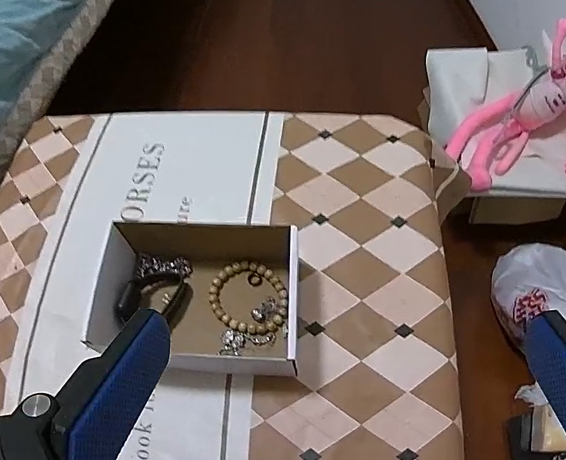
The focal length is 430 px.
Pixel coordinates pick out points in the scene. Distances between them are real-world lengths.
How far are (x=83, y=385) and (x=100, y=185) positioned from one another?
0.465 meters

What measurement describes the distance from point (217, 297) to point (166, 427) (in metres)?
0.136

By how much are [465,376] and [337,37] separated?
1125 millimetres

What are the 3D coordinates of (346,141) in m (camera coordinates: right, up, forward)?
(0.076, 0.107, 0.510)

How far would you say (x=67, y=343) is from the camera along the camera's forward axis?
40.0cm

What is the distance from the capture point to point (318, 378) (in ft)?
1.227

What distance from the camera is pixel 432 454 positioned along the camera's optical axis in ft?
1.071

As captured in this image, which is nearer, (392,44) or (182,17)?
(392,44)

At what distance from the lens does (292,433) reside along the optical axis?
0.350m

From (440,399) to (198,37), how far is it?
1.392 meters

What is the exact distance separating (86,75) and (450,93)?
46.27 inches

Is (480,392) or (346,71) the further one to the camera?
(346,71)

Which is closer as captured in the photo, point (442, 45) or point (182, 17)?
point (442, 45)

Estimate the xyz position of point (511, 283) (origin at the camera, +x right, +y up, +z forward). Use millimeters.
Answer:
(441, -113, 752)

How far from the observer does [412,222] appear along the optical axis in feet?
1.466

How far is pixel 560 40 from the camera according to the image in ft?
2.272

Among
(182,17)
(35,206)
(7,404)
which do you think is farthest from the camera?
(182,17)

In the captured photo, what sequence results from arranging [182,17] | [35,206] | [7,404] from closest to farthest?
1. [7,404]
2. [35,206]
3. [182,17]

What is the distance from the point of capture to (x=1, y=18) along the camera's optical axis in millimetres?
538

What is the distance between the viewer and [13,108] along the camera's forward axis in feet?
1.927

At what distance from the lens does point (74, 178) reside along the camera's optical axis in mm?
509

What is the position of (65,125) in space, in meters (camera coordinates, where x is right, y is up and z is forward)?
(-0.324, 0.142, 0.559)

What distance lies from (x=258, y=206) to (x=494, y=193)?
523mm
